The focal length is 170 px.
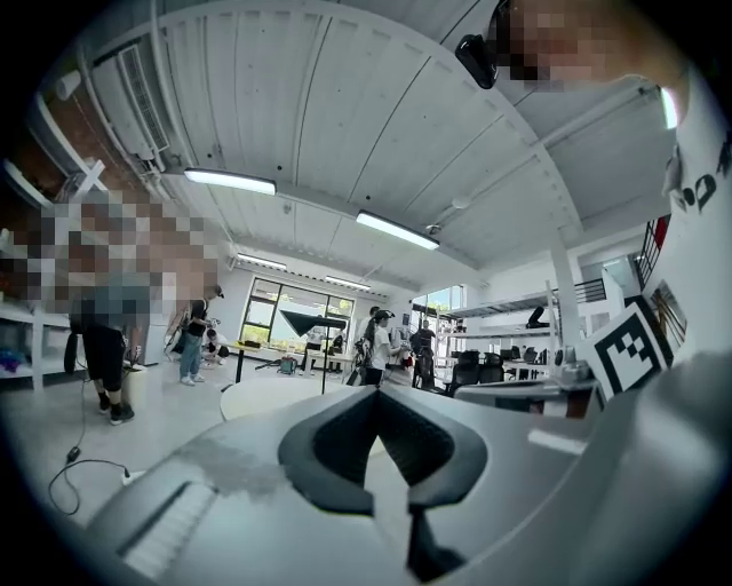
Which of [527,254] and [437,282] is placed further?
[437,282]

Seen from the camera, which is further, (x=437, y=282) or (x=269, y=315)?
(x=269, y=315)

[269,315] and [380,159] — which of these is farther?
[269,315]

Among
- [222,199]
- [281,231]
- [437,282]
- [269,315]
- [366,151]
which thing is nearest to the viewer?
[366,151]

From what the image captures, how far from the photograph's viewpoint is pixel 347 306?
5191mm

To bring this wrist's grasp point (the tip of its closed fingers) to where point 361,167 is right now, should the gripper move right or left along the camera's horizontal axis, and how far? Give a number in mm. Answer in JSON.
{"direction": "left", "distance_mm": 75}

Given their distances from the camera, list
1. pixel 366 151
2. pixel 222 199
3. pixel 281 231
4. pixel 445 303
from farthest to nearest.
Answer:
pixel 445 303 → pixel 281 231 → pixel 222 199 → pixel 366 151

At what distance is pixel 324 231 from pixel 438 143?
1.975 metres

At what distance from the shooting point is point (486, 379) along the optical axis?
4.541 feet

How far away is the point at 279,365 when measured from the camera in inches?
146.47

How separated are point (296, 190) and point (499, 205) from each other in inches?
89.12

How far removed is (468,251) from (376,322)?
72.43 inches

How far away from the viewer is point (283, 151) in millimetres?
1283

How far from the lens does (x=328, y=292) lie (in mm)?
4997

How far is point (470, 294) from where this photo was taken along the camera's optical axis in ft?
20.102

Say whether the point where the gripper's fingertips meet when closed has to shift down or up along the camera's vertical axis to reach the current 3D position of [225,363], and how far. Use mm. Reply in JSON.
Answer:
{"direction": "down", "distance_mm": 1338}

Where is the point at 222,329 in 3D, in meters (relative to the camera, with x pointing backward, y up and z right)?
(-3.600, -0.857, -3.744)

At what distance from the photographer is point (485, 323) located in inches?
243.07

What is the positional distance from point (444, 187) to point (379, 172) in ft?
2.200

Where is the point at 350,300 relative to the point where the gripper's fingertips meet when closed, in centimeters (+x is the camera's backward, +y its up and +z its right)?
(-514.0, -9.7, -57.0)

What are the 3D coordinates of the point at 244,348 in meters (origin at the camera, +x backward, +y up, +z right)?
(-1.909, -0.689, -1.620)

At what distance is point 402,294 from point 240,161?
4.515 m

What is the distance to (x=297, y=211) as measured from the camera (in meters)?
2.151

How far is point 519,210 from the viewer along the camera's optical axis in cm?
146.1

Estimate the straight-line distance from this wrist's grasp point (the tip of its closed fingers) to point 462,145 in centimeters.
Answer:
175.8

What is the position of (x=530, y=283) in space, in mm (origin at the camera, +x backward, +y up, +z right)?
(-3403, 310, 4047)

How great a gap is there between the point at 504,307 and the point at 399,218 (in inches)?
72.76
